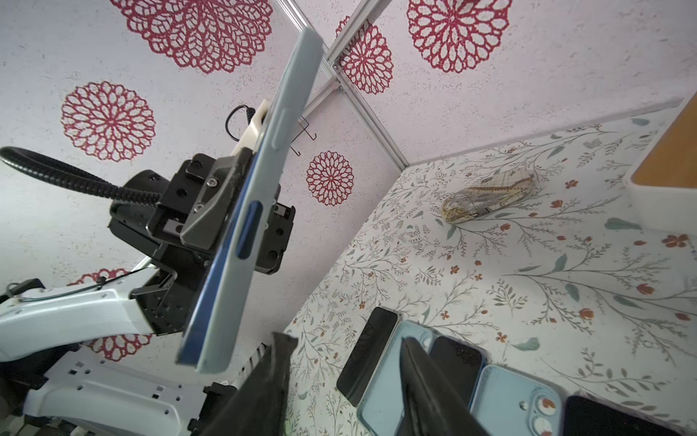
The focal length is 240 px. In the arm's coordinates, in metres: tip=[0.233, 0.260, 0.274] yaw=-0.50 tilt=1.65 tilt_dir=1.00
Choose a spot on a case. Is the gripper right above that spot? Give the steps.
Case: pixel (249, 226)
Where the gripper would land: below the image
Error right in the image ≈ 0.001 m
Error up in the image ≈ 0.017 m
Image right, in the arm's axes = (cos(yaw), sin(yaw)) = (cos(-0.50), sin(-0.50)) = (0.878, -0.479)
Image up, in the arm's axes = (-sin(yaw), cos(yaw)) = (0.479, 0.878)
Move = error right × image right + error up × image up = 0.001 × (0.878, -0.479) + 0.017 × (0.479, 0.878) = (0.009, 0.014) m
Goal = tip + move = (0.233, 0.260) + (0.009, 0.014) = (0.242, 0.274) m
Length of the move = √(0.009² + 0.014²) = 0.017 m
Lined up (within 0.02 m)? 0.017 < 0.02, so yes
